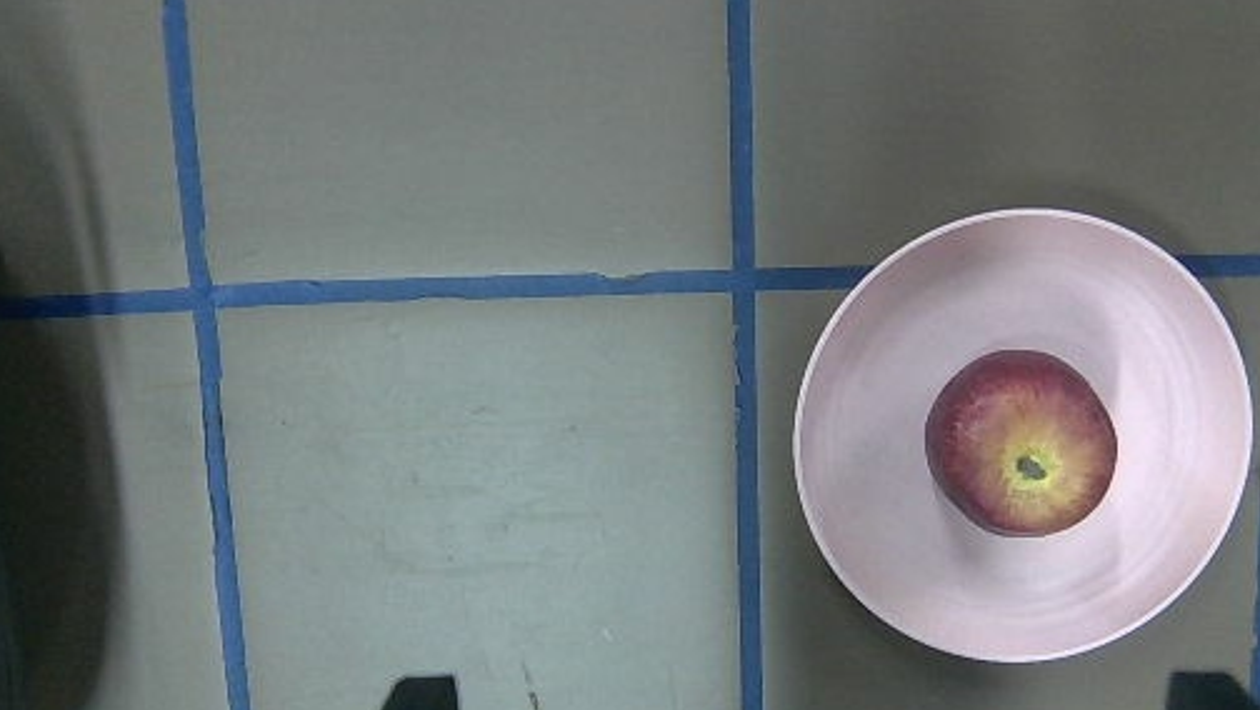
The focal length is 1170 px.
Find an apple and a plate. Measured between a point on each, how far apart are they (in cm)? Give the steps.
Apple: at (1018, 426), depth ≈ 45.2 cm
Plate: at (1068, 286), depth ≈ 50.6 cm
Difference across the image ≈ 7.0 cm
Depth difference = 50.6 - 45.2 = 5.4 cm
Straight-line distance = √(difference across the image² + depth difference²) = √(7.0² + 5.4²) = 8.8 cm
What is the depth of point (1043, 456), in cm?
45.2
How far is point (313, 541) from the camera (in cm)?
52.9
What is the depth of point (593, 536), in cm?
53.1
